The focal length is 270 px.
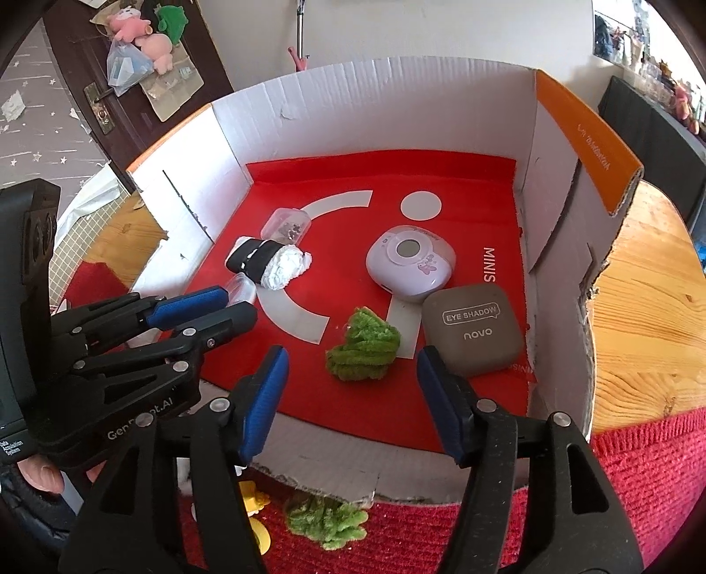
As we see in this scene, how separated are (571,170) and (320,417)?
0.178 metres

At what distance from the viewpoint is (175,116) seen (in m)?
0.927

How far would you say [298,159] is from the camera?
9.14 inches

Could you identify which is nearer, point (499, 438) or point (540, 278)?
point (499, 438)

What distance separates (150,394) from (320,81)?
0.733 ft

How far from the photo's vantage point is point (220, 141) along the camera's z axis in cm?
22.0

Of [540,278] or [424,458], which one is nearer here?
[424,458]

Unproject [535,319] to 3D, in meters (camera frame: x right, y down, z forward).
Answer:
(0.109, 0.022, 0.132)

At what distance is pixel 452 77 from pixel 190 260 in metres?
0.257

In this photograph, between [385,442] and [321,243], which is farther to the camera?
[321,243]

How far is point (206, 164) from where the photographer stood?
0.211m

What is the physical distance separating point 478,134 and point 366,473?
0.219 metres

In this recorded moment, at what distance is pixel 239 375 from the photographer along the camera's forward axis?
0.152 m

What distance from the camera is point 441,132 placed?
0.177 m

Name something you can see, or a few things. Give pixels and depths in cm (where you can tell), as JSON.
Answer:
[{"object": "wooden table", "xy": [640, 309]}, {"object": "pink case", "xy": [410, 260], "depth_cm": 14.8}, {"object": "brown eyeshadow compact", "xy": [474, 331], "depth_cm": 11.9}]

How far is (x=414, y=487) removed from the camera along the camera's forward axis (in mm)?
72

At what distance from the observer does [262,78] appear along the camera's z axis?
1077mm

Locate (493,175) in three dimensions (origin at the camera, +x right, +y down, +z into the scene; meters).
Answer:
(0.115, -0.086, 0.186)
